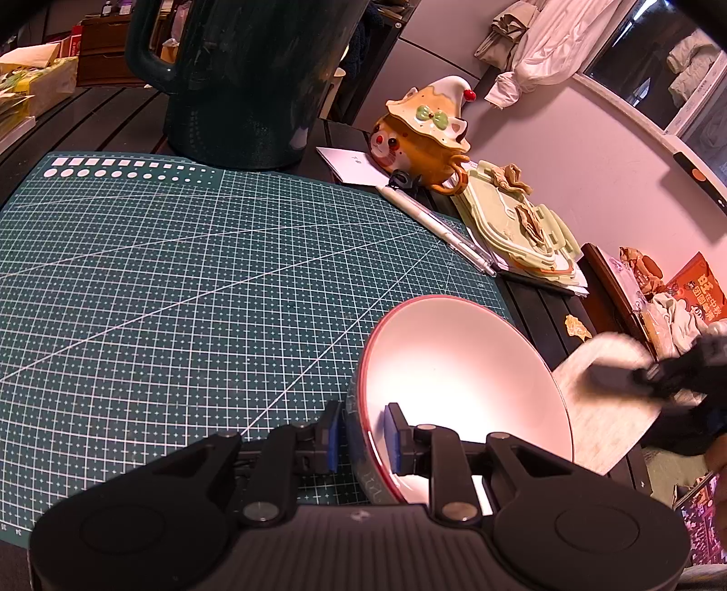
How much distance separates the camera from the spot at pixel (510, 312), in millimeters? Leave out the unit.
298
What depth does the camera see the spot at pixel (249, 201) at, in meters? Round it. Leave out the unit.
0.24
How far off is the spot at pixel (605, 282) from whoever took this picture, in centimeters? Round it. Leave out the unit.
64
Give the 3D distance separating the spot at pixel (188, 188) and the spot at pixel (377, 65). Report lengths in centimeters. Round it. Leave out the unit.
140
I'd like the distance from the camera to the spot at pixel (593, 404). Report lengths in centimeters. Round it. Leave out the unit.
14
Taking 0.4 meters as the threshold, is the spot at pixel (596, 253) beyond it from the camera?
yes
